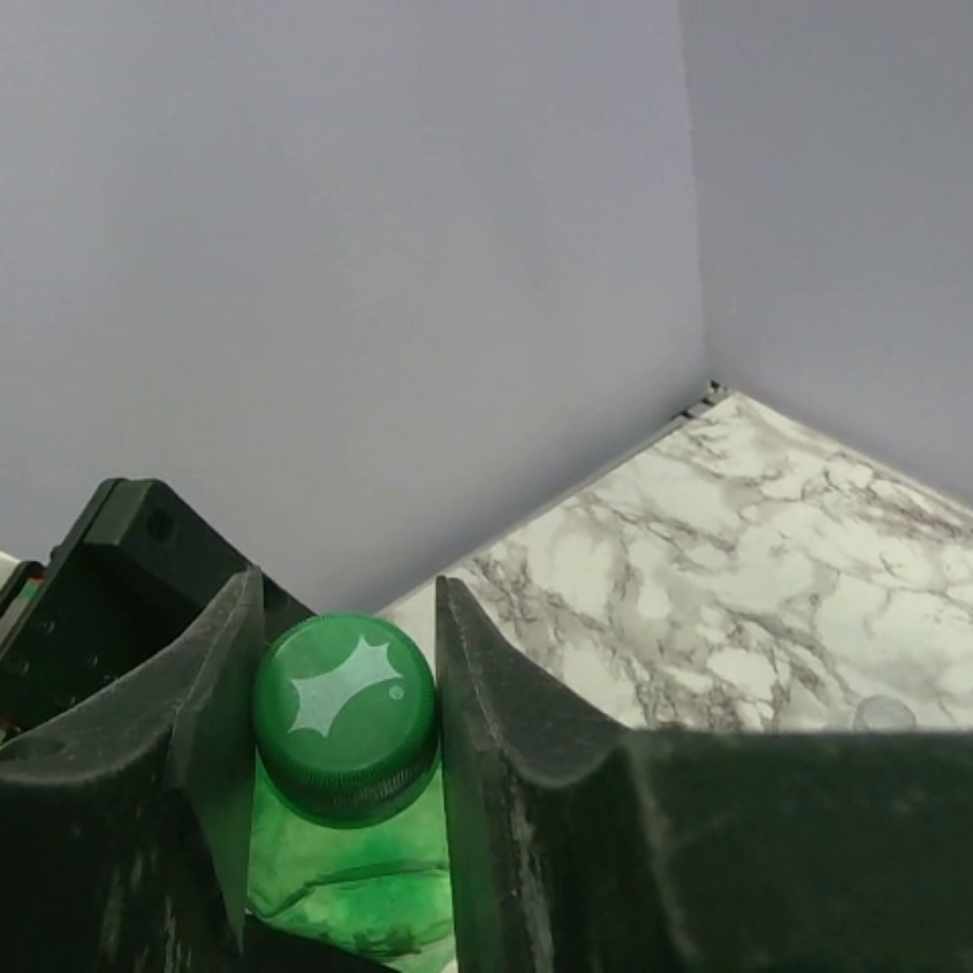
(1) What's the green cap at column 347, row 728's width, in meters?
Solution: about 0.027 m
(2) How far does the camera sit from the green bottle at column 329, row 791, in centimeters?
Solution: about 11.6 cm
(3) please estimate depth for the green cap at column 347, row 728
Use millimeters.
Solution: about 117 mm
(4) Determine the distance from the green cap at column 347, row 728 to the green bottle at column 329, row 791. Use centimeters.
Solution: about 0.9 cm
